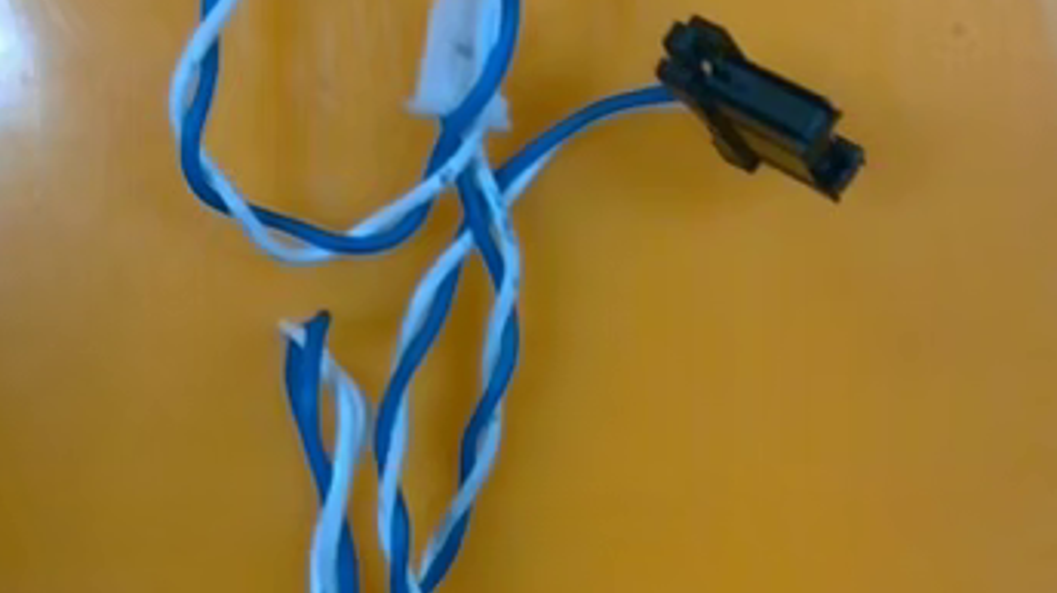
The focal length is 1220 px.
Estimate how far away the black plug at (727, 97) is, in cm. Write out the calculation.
Physical span ≈ 1.4 cm
Edge pixels: (661, 53), (850, 179)
Span in the image = √((850 - 661)² + (179 - 53)²) = 227 px
Depth = focal length × physical span / span in the image = 1220 × 1.4 / 227 = 7.5 cm
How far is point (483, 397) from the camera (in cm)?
8.6
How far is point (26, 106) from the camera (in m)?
0.083
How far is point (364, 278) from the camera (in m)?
0.085
